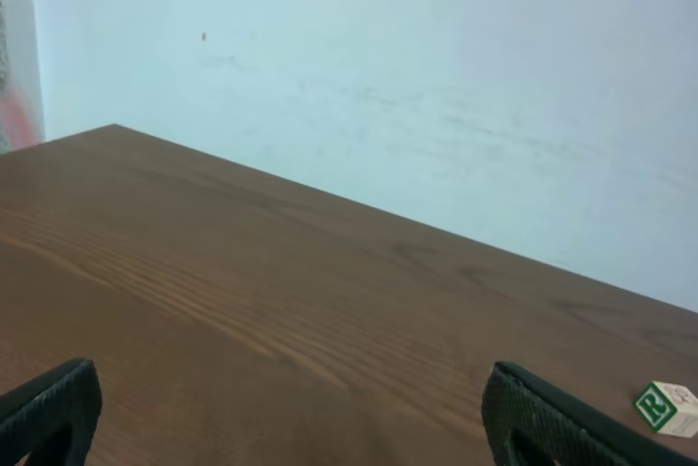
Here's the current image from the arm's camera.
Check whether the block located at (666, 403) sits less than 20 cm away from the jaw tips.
No.

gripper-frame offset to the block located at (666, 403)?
Right: 30.5 cm; down: 19.8 cm; forward: 17.1 cm.

